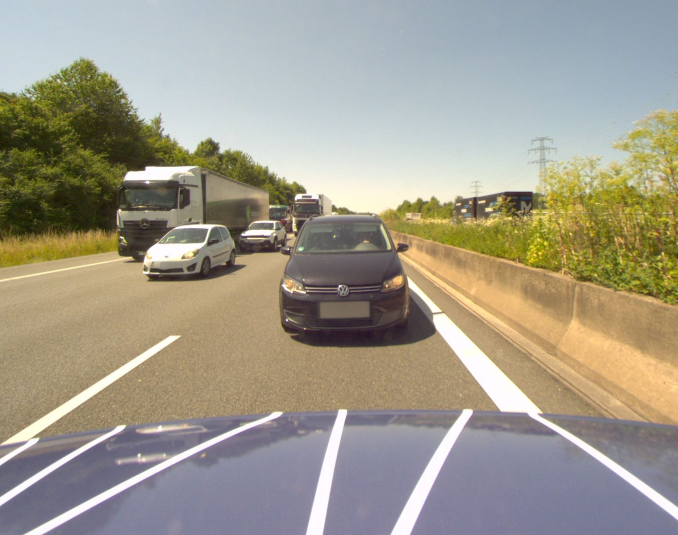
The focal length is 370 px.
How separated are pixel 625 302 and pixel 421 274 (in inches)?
305

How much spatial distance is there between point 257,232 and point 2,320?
11907 millimetres

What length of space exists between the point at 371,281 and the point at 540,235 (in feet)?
10.2

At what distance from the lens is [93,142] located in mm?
29260

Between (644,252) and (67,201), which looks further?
(67,201)

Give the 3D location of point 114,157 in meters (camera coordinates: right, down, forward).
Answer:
(-19.25, -9.47, 31.07)

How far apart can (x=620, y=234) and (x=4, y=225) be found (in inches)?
975

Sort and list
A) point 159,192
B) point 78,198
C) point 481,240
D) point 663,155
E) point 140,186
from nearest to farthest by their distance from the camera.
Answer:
1. point 663,155
2. point 481,240
3. point 140,186
4. point 159,192
5. point 78,198

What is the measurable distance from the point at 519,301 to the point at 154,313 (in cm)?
622

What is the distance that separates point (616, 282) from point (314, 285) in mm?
3231

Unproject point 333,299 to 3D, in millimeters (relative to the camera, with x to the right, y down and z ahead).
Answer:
(-66, 374, 4621)

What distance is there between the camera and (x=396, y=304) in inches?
188

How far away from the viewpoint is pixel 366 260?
5.51m

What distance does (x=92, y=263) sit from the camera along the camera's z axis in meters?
15.6

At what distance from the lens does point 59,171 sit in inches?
851

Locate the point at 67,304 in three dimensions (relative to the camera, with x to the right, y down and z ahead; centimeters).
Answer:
(-578, 74, 811)

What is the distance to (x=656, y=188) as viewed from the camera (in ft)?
10.2

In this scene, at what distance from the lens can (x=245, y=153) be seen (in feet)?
248

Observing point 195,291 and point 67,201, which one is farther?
point 67,201

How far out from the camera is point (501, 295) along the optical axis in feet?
19.8

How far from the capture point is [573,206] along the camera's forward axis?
412 cm

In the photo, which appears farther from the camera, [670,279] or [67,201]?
[67,201]

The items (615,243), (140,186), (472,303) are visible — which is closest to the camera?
(615,243)
